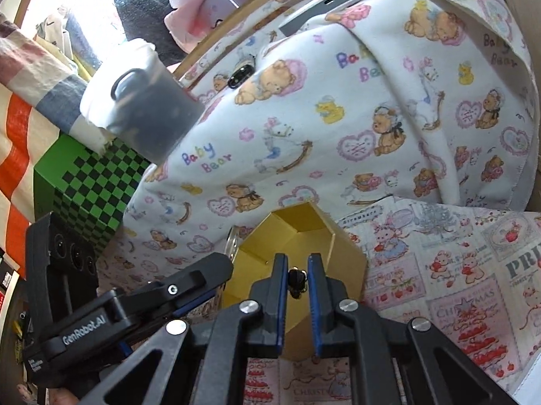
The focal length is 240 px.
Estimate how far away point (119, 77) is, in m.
0.130
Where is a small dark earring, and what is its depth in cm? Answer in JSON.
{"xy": [297, 281], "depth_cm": 12.3}
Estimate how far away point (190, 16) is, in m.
0.229
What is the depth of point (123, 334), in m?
0.070
